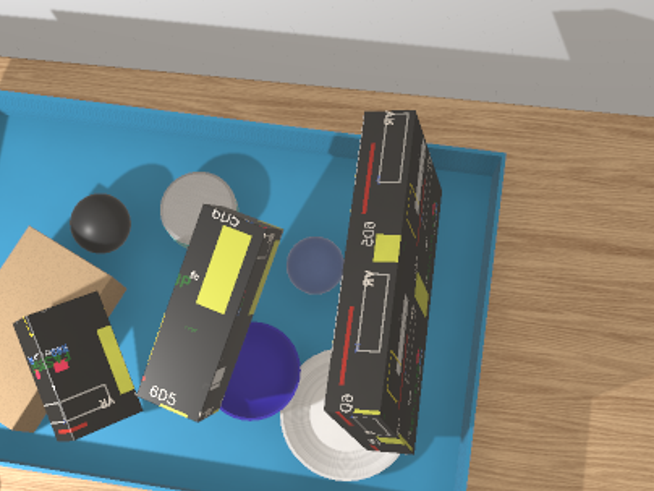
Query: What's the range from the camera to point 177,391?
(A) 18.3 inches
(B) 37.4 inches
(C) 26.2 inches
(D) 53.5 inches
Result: B
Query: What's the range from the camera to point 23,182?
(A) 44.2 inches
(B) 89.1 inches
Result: A
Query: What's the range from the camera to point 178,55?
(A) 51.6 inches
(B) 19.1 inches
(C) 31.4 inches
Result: A
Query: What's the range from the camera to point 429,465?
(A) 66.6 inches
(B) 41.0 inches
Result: B
